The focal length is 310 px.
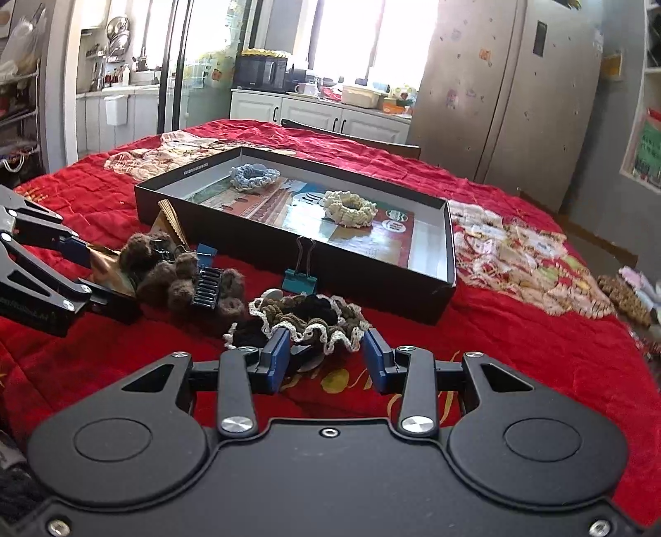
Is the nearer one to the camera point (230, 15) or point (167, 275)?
point (167, 275)

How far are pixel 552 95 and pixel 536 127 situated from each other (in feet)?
0.675

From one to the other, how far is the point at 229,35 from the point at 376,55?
3.791ft

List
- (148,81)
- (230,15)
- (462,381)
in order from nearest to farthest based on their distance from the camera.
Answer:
(462,381), (230,15), (148,81)

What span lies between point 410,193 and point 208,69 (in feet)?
7.270

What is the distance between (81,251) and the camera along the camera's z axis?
0.174 m

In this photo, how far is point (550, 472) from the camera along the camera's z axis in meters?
0.033

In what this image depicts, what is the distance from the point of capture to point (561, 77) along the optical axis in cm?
97.9

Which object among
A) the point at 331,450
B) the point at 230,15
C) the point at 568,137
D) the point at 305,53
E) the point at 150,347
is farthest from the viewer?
the point at 305,53

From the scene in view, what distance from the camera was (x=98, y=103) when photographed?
7.526 ft

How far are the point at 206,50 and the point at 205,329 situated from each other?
2359mm

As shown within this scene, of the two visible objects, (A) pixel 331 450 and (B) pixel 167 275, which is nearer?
(A) pixel 331 450

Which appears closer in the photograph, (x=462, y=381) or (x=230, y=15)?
(x=462, y=381)

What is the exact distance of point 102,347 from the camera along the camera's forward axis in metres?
0.154

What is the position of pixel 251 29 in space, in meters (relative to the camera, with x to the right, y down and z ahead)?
(-0.642, -1.921, 1.971)

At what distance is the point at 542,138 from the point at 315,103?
1.415 metres

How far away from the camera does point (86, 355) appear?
14.5 centimetres

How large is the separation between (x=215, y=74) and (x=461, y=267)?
2383mm

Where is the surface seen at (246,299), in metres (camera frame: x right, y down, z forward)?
(-0.062, 0.029, 0.224)

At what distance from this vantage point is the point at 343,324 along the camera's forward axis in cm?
19.1

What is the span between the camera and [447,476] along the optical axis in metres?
0.040

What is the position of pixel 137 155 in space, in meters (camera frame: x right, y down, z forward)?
(-0.358, -0.195, 0.473)

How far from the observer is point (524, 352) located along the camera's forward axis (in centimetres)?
21.9
